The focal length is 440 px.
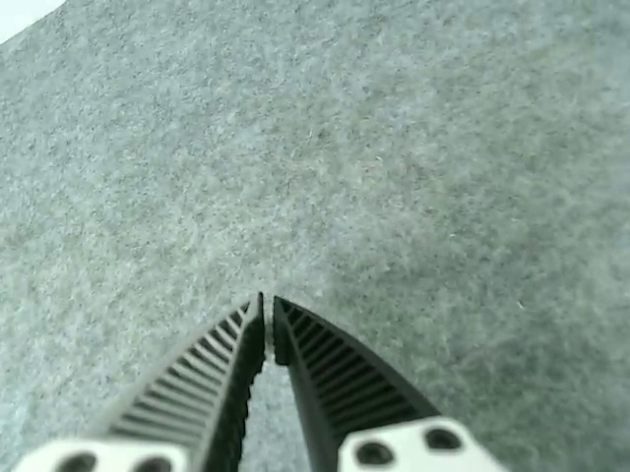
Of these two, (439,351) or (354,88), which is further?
(354,88)

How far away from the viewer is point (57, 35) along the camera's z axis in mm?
315

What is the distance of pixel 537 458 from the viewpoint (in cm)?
13.7

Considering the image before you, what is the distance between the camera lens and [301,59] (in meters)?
0.231

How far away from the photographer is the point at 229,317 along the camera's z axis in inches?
4.57

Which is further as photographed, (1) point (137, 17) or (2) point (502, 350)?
(1) point (137, 17)

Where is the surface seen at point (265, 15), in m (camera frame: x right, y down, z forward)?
(-0.027, -0.125, 0.253)

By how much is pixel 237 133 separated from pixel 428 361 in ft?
0.470

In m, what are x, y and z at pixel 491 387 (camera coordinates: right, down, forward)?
(0.059, 0.050, 0.148)

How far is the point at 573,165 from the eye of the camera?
0.165 metres

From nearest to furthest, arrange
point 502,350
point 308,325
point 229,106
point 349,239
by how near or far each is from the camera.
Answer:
point 308,325, point 502,350, point 349,239, point 229,106

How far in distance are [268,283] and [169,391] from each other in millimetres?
101

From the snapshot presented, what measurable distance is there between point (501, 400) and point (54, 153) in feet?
0.884

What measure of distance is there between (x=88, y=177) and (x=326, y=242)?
0.494 ft

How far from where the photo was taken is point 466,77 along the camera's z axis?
19.4 centimetres

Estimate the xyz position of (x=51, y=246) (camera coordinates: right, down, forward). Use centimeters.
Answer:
(-14.1, 0.5, 24.0)

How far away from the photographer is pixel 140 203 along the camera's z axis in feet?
0.756

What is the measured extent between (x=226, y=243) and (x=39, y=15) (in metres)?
0.270

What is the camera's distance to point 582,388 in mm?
140

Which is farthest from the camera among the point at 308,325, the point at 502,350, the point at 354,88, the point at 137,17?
the point at 137,17

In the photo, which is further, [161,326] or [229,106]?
[229,106]

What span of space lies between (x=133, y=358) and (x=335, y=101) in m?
0.149

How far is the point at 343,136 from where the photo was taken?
8.05 inches
